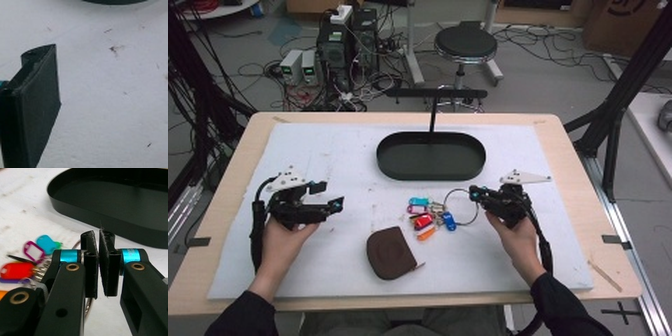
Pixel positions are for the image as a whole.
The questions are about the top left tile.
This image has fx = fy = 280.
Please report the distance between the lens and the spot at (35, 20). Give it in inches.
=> Roughly 9.5 in.
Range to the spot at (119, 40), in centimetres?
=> Roughly 22.9 cm.
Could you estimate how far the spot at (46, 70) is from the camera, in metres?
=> Roughly 0.094 m.
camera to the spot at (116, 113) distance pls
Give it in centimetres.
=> Roughly 18.6 cm.
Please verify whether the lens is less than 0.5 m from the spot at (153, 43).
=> Yes.
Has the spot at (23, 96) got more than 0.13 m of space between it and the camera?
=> No.
